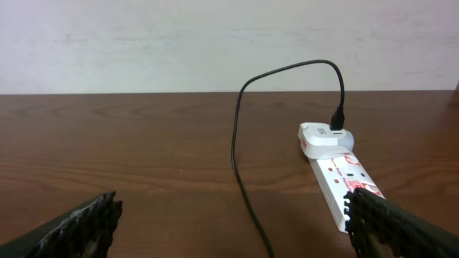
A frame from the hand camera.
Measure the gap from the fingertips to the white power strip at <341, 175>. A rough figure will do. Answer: ~26 cm
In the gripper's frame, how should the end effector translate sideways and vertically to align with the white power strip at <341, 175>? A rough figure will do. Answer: 15 cm right, 11 cm down
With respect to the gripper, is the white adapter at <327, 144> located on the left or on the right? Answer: right
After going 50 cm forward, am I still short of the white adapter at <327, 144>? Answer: no
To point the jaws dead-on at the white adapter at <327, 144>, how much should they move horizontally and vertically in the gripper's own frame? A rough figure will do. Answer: 14 cm right, 8 cm down
